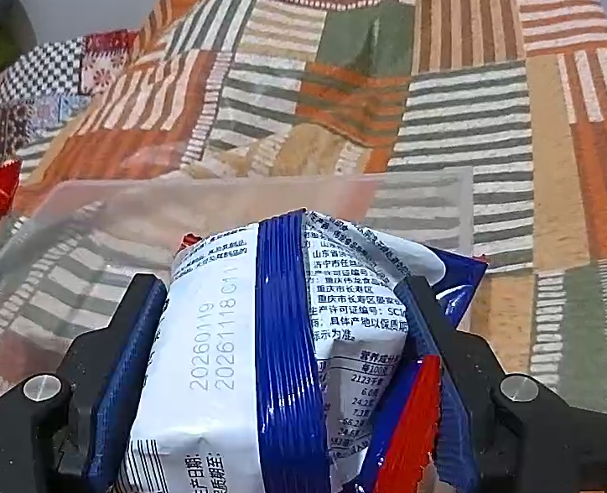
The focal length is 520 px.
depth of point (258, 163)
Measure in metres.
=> roughly 0.420 m
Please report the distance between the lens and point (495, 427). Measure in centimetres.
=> roughly 7.7 cm
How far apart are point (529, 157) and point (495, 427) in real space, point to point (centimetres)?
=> roughly 33.7 cm
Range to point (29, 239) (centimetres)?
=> roughly 35.2 cm
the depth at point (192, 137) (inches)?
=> roughly 18.9 in
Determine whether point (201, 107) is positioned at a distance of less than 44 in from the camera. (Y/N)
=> Y
